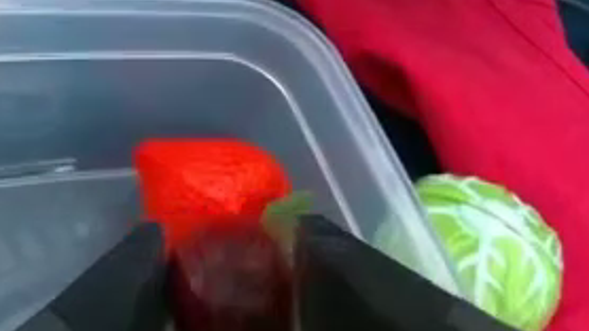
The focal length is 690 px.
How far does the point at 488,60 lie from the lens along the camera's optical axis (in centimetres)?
29.0

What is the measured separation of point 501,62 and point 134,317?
0.818ft

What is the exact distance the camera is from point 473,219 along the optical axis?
195 millimetres

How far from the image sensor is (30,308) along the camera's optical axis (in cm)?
16.0

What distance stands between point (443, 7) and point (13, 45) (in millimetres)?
203

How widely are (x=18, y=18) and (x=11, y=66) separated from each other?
0.043 ft

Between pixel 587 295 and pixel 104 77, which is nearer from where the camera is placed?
pixel 104 77

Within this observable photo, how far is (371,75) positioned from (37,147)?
0.121m

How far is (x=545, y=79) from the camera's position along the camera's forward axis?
0.299 m

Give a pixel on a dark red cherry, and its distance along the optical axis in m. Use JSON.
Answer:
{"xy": [234, 285], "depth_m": 0.101}

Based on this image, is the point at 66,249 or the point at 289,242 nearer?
the point at 289,242

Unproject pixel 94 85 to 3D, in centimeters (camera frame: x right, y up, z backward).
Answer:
(-5.2, 2.0, -17.1)

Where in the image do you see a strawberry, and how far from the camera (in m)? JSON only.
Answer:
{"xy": [206, 181], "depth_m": 0.157}

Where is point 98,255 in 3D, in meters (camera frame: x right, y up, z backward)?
(-0.052, -0.024, -0.175)

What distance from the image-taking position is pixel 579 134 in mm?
276

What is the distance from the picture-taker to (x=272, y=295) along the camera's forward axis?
10.2 cm

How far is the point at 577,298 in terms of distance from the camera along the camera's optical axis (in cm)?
23.3

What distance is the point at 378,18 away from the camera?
265 millimetres

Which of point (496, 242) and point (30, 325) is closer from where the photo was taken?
point (30, 325)
